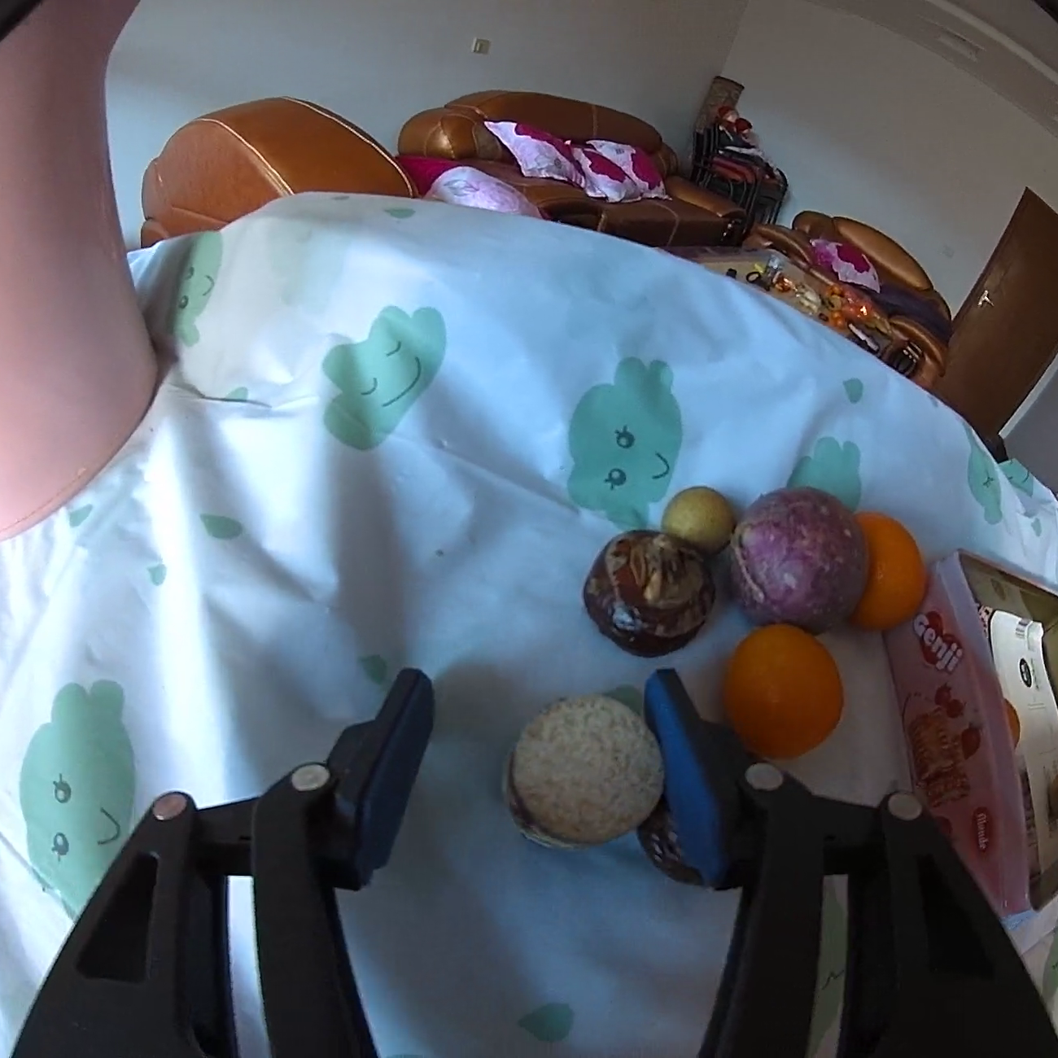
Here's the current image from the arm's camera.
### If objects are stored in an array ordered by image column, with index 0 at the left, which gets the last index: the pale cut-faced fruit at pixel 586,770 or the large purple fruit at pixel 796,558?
the large purple fruit

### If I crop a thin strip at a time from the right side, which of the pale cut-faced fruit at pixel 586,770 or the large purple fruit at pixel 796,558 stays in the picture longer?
the pale cut-faced fruit

